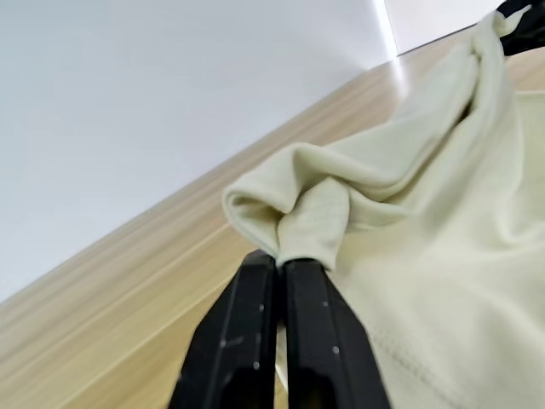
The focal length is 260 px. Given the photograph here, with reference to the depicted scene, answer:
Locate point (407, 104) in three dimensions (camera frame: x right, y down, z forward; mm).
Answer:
(95, -85, 189)

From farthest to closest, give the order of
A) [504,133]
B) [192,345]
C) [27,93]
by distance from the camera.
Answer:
1. [27,93]
2. [504,133]
3. [192,345]

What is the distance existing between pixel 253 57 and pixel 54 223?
0.592 m

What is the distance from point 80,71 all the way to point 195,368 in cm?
65.9

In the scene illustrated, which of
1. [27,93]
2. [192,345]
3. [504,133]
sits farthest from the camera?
[27,93]

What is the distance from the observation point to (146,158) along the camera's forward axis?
1.934 feet

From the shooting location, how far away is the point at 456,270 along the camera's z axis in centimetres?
16.3

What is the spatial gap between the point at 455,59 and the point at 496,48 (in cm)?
2.8

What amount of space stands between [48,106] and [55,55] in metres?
0.093

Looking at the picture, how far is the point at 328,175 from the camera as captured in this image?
0.104 meters

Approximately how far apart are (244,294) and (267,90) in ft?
2.371

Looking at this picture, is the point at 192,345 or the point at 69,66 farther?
the point at 69,66

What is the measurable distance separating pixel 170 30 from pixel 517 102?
62.7cm

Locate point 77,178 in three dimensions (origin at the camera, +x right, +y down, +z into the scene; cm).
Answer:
(-41.7, -8.9, 53.8)

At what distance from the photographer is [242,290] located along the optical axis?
69 millimetres

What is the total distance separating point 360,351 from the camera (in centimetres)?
5.7

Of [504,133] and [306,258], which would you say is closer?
[306,258]

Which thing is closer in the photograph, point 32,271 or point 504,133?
point 504,133

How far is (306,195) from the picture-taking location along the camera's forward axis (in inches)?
3.87

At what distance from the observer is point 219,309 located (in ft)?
0.213

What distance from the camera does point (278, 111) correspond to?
28.36 inches

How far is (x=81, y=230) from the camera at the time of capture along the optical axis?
0.563m

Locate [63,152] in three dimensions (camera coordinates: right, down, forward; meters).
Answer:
(-0.430, -0.139, 0.518)
